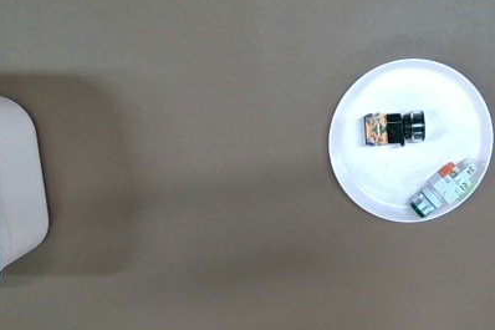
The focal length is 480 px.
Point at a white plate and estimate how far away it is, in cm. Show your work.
Position in the image: (381, 178)
Opposite edges: (391, 219), (430, 61)
Apparent span = √((430 - 391)² + (219 - 61)²) = 163 px
Real span ≈ 18.4 cm
Distance = focal length · real span / apparent span = 480 · 18.4 / 163 = 54.2 cm
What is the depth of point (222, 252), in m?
0.61
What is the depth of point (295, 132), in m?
0.57
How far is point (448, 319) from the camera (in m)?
0.61
